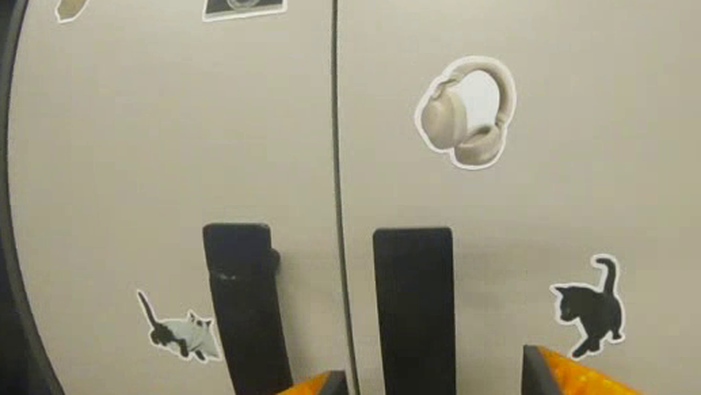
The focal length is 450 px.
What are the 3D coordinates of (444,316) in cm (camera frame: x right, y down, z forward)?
(3.8, 5.7, 17.2)

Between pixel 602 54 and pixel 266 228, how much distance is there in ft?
0.593

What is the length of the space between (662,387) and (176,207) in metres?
0.303

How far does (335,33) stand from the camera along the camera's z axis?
0.675 ft

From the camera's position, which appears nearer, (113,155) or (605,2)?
(605,2)

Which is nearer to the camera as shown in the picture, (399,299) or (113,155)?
(399,299)

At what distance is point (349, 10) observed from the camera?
0.661ft

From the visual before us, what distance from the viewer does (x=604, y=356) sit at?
0.187m

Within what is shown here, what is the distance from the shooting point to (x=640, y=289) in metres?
0.180

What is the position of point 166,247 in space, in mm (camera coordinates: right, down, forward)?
(-109, 33, 237)

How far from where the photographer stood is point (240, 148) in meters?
0.220

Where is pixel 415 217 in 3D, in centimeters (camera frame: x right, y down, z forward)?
(3.0, 1.1, 20.2)

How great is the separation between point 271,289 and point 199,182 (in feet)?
0.285

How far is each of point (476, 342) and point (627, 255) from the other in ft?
0.299

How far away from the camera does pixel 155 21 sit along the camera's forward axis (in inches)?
8.99

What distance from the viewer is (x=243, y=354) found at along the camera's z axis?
18.5cm

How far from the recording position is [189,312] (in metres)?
0.239

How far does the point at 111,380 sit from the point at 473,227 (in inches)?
11.47

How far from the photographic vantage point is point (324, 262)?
215 mm

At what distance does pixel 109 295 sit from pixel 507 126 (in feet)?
0.890
